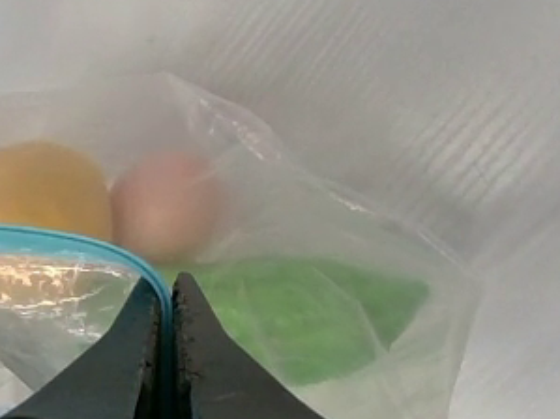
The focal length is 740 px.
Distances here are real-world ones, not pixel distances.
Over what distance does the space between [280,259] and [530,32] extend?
131 mm

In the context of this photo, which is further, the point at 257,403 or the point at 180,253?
the point at 180,253

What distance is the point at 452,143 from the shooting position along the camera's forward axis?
0.306m

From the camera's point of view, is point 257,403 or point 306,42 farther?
point 306,42

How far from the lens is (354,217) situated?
321 mm

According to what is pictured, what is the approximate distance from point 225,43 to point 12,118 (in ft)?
0.389

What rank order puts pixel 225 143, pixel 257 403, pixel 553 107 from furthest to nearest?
pixel 225 143 → pixel 553 107 → pixel 257 403

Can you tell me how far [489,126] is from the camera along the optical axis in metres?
0.301

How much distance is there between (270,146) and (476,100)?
0.286 ft

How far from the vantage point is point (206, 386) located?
0.286ft

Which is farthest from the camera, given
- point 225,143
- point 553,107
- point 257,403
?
point 225,143

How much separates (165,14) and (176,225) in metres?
0.105

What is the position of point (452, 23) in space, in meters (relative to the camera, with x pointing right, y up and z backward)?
(0.066, 0.072, -0.303)

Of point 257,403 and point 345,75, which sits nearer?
point 257,403

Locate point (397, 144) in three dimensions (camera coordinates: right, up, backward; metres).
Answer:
(0.047, 0.026, -0.313)

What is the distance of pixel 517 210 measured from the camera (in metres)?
0.299

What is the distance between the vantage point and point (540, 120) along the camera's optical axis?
29.4cm

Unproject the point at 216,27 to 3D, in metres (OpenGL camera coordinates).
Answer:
(-0.030, 0.083, -0.337)

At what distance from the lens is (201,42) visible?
340 mm

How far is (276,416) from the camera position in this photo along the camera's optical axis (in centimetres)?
7.9

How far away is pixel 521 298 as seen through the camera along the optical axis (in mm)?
301

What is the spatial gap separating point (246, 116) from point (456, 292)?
11.7cm

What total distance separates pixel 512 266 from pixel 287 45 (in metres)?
0.130
